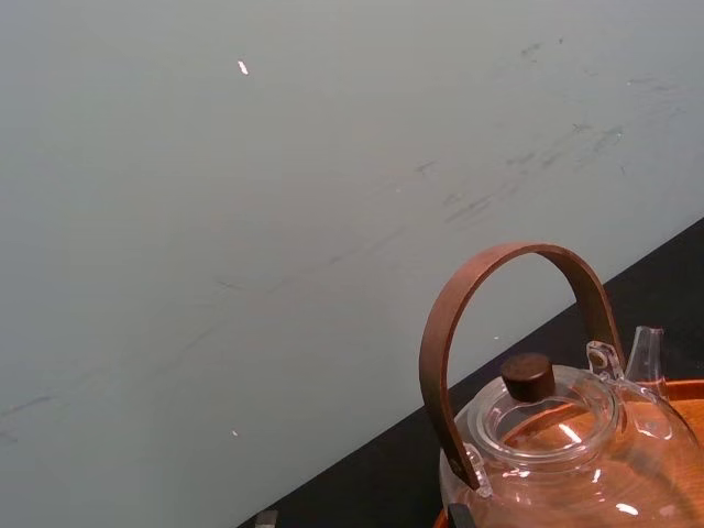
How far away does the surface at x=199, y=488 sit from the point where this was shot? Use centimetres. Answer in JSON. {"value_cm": 42.1}
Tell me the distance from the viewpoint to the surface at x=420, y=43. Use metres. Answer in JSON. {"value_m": 0.381}
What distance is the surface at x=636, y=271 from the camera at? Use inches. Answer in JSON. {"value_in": 18.3}
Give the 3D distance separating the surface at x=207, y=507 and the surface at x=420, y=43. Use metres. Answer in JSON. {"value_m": 0.482}
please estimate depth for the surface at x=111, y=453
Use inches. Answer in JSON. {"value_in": 15.4}
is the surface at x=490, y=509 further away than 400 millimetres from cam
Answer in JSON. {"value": false}
